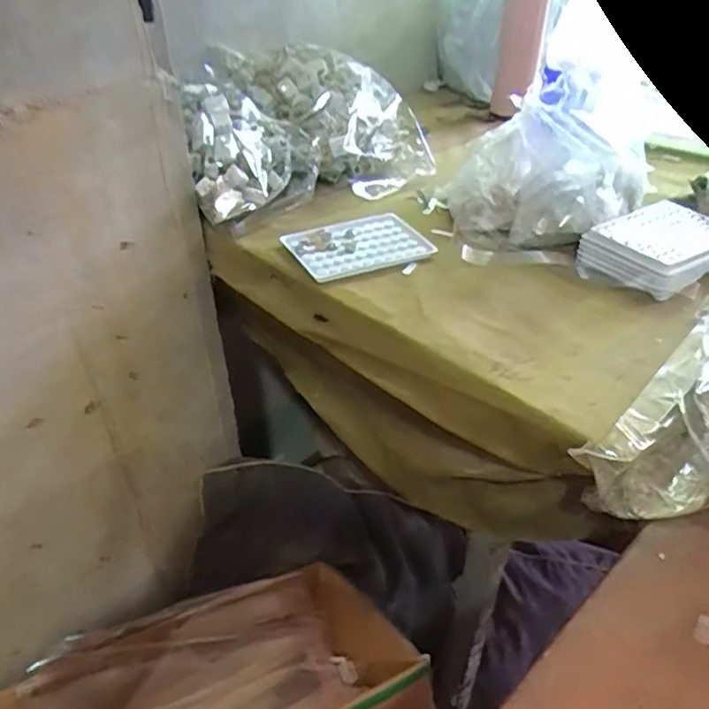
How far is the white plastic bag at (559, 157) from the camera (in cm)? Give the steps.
Endpoints: (446, 186), (649, 186)
True size ≈ 19.9 cm
Size in the image = 649 − 446 = 203 px
Focal length ≈ 620 px
Depth = focal length × true size / size in the image = 620 × 19.9 / 203 = 60.8 cm
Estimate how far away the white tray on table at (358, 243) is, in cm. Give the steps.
Endpoints: (280, 238), (437, 251)
True size ≈ 15.5 cm
Size in the image = √((437 − 280)² + (251 − 238)²) = 158 px
Depth = focal length × true size / size in the image = 620 × 15.5 / 158 = 60.8 cm
